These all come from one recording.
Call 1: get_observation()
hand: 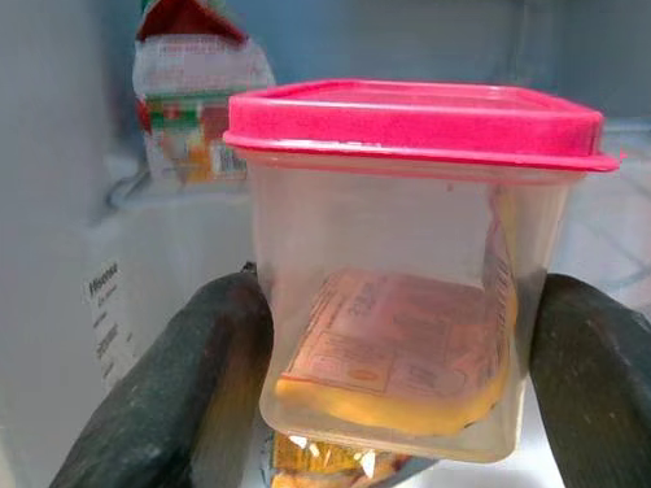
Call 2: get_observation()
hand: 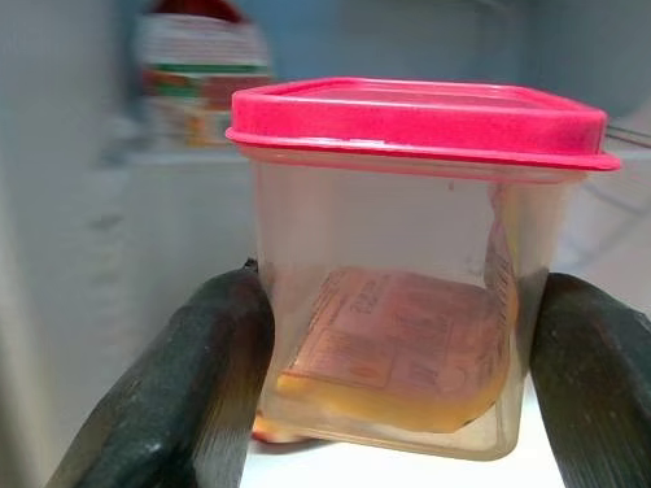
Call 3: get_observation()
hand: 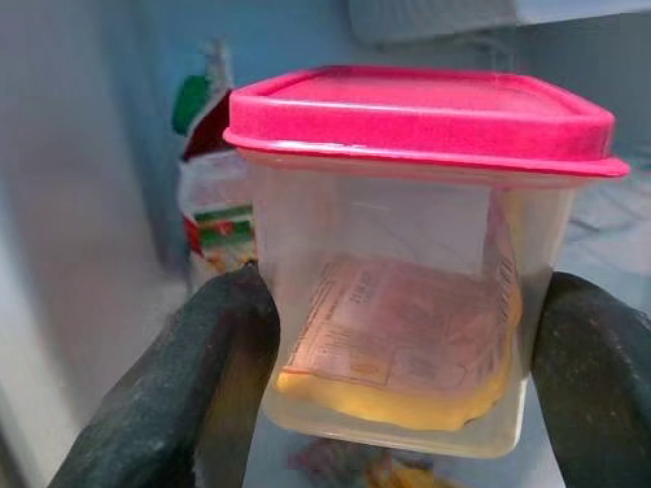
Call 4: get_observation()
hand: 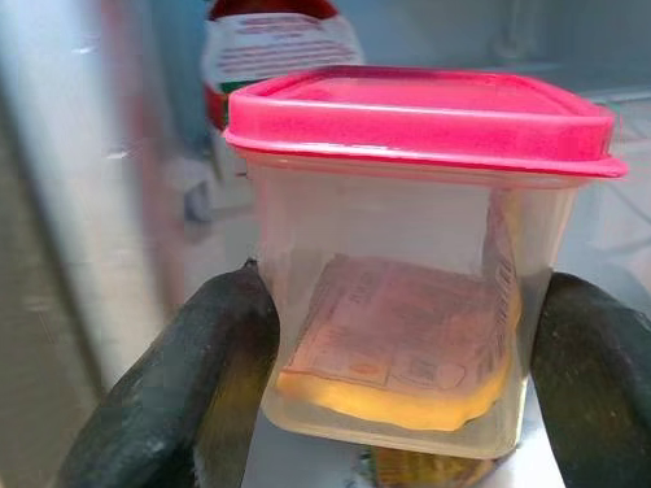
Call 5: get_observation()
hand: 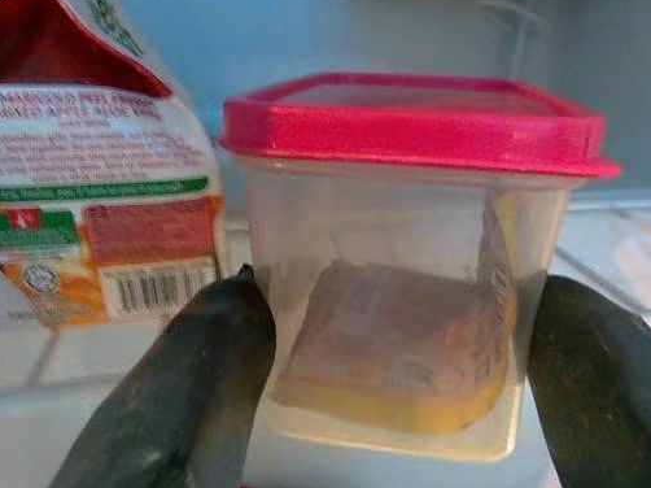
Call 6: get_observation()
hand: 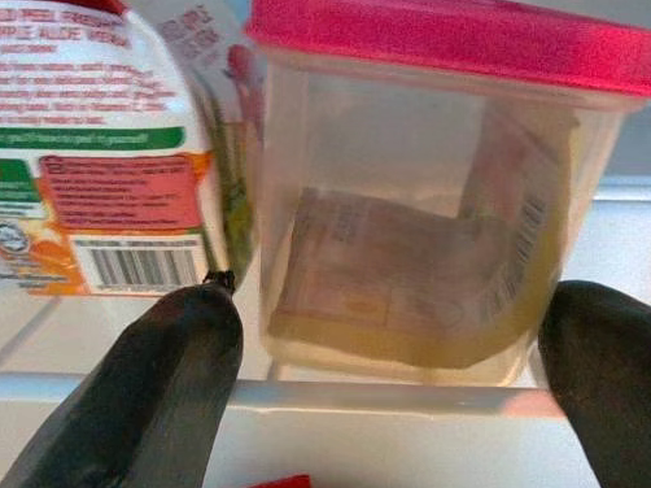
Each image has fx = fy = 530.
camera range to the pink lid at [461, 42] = 7 cm.
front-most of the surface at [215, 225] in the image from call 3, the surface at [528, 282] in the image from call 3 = The surface at [528, 282] in the image from call 3.
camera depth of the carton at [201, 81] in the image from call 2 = 29 cm.
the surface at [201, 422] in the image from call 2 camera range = 6 cm.
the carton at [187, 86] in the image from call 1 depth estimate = 24 cm.
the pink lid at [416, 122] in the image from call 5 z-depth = 7 cm.
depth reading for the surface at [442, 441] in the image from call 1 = 11 cm.
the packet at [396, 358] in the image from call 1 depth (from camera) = 11 cm.
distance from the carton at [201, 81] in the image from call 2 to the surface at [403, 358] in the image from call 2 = 23 cm.
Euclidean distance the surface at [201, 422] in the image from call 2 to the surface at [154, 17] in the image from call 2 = 27 cm.
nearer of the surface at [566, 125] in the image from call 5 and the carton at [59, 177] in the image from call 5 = The surface at [566, 125] in the image from call 5.
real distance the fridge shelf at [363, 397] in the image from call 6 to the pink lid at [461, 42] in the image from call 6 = 7 cm.
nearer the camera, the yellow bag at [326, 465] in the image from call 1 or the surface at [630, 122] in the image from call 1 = The yellow bag at [326, 465] in the image from call 1.
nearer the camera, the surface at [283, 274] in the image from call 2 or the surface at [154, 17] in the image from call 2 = The surface at [283, 274] in the image from call 2.
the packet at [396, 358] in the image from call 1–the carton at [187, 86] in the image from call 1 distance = 19 cm.
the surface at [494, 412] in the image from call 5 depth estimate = 10 cm.
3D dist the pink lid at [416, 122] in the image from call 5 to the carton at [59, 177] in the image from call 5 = 10 cm.
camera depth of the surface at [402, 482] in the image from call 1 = 32 cm.
